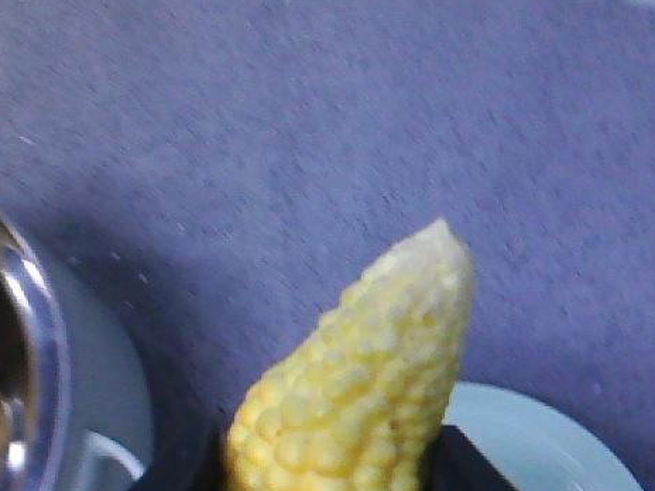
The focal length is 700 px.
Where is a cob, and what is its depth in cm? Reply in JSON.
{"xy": [352, 395], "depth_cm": 10.1}
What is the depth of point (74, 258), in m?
0.420
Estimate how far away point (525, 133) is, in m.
0.450
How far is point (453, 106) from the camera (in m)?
0.458
